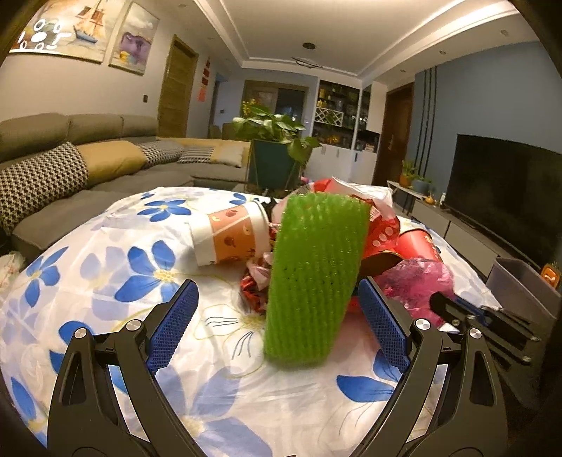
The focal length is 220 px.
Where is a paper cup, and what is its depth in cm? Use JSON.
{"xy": [233, 233], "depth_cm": 21.6}
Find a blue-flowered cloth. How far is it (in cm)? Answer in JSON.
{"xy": [122, 264], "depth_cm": 18.3}
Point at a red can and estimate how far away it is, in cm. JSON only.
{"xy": [414, 243], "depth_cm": 24.9}
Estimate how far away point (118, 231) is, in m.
0.230
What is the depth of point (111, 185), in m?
1.028
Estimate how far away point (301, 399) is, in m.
0.113
